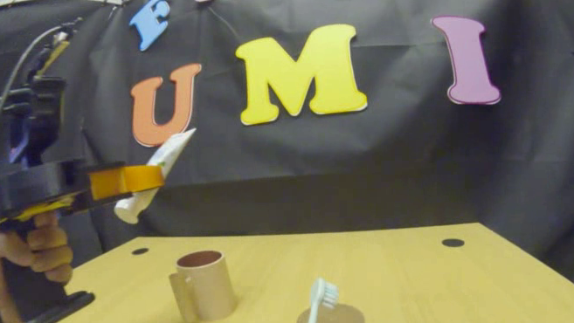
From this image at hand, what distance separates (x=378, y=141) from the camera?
27.05 inches

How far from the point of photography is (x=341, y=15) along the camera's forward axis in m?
0.73

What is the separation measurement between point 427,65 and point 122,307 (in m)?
0.91

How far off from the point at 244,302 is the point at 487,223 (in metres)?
0.66

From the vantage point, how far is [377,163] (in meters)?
0.69

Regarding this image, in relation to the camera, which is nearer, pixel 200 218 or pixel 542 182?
pixel 542 182

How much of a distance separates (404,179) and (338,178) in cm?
17.2

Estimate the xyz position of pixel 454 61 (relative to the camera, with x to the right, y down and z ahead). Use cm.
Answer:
(41.4, -32.2, 59.5)

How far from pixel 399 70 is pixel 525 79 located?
0.37 meters

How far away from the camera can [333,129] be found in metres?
0.73

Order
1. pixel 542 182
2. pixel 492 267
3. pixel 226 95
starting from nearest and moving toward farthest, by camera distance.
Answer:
pixel 492 267, pixel 542 182, pixel 226 95

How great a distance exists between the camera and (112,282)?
19.80 inches

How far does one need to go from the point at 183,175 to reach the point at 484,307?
86.3 cm

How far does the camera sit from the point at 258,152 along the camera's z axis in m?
0.79

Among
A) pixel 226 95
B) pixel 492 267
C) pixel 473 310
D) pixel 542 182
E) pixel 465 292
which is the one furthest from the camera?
pixel 226 95

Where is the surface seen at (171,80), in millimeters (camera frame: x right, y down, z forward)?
(-409, -343, 910)

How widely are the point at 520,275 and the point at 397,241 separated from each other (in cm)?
31.3

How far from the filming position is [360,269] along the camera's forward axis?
0.47m

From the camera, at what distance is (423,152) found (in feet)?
2.15

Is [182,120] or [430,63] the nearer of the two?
[430,63]

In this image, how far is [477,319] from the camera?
0.24 m

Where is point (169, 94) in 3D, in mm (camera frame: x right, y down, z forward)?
(-408, -282, 906)
